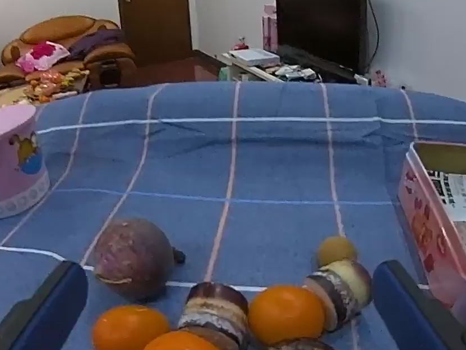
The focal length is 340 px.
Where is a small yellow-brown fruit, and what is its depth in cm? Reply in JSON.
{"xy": [333, 249], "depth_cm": 20.4}
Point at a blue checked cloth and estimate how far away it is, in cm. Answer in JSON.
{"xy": [245, 173], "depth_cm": 30.8}
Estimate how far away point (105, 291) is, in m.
0.202
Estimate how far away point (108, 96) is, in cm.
37.5
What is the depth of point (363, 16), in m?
1.353
